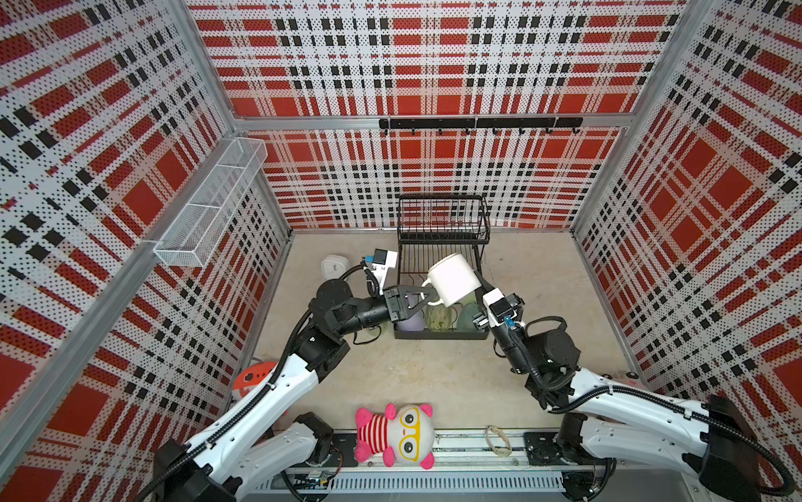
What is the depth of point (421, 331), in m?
0.922
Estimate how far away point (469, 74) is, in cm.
83.2
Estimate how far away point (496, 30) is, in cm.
75.1
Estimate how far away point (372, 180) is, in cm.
111.2
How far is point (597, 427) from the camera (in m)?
0.619
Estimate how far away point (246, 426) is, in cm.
42.9
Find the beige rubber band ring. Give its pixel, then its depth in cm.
(501, 452), 73.3 cm
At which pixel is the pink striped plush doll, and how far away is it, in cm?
(408, 436), 70.2 cm
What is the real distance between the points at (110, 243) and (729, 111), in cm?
126.9
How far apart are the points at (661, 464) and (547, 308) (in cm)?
52.6
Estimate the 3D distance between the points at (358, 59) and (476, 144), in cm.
42.8
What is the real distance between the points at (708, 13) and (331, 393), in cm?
131.0
